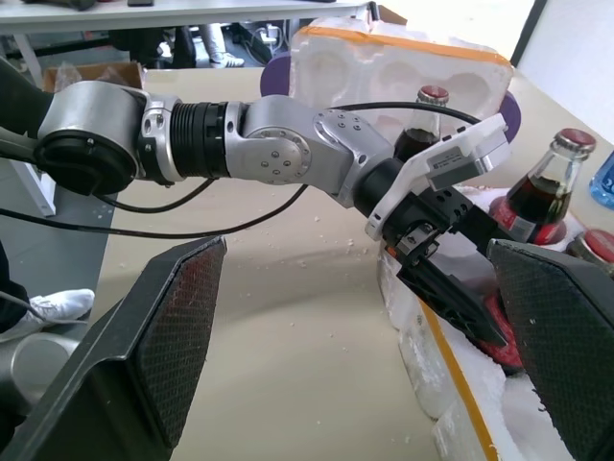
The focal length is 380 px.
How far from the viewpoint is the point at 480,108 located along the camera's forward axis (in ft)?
1.468

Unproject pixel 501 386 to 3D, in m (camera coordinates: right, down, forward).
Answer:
(0.129, 0.102, 0.242)

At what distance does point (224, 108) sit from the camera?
27.0cm

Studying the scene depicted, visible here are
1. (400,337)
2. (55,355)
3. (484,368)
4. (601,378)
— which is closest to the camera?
(601,378)

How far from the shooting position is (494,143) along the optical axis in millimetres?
221

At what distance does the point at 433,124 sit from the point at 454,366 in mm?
246

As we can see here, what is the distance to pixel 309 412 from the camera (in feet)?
1.017

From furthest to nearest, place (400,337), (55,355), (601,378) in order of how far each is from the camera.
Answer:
(55,355)
(400,337)
(601,378)

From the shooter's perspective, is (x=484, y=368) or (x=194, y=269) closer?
(x=194, y=269)

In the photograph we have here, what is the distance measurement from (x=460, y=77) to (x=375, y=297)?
270mm

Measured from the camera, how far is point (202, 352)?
85 millimetres

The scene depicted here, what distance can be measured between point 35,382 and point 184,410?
45.4 centimetres

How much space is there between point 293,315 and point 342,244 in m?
0.112

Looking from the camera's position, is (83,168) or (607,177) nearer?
(83,168)

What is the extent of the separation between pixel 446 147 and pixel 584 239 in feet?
0.471

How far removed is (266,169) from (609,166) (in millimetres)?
525

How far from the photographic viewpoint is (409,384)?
1.089 ft

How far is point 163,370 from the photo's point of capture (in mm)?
65

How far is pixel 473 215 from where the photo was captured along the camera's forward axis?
10.45 inches

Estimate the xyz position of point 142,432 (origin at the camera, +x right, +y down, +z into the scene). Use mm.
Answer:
(-27, 34, 63)

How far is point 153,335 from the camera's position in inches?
2.41

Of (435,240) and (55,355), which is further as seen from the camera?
(55,355)

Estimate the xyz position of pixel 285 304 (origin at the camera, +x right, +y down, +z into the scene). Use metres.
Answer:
(-0.018, 0.076, 0.382)
